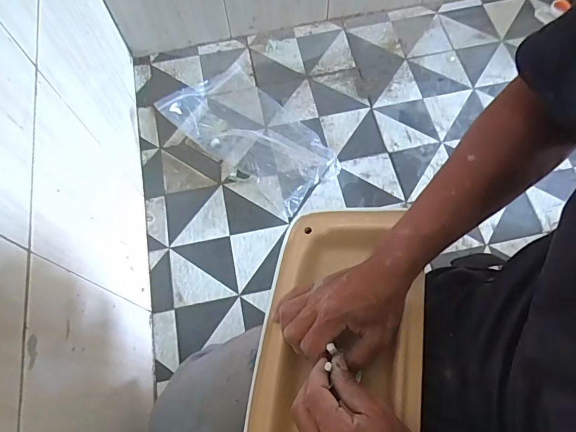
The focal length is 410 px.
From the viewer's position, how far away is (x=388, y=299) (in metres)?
0.399

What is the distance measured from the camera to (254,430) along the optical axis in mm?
428

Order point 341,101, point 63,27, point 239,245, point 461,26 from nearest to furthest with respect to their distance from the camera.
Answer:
point 63,27, point 239,245, point 341,101, point 461,26

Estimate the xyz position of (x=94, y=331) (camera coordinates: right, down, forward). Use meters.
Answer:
(-0.254, 0.151, 0.532)

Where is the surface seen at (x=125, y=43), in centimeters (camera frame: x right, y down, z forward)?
(-40.3, -42.9, 101.0)

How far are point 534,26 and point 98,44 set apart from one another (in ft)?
3.585

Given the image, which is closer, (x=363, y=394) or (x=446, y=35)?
(x=363, y=394)

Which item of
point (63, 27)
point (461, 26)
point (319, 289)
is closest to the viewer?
point (319, 289)

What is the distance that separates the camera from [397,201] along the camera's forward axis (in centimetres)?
86.4

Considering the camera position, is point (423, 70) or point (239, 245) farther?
point (423, 70)

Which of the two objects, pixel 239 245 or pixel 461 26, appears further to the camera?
pixel 461 26

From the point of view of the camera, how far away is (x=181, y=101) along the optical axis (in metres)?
0.940

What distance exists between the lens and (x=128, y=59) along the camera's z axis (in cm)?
102.2

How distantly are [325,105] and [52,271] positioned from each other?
2.326 feet

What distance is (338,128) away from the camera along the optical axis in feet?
3.115

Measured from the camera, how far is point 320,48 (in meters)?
1.058

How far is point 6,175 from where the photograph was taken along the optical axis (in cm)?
41.5

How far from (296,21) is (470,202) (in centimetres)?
85.9

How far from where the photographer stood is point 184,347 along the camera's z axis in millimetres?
758

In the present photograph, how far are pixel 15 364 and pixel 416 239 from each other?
390 mm

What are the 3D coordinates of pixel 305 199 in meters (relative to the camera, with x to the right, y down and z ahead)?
(0.038, -0.035, 0.855)

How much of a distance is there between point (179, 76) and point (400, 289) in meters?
0.861

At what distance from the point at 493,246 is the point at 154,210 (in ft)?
2.327
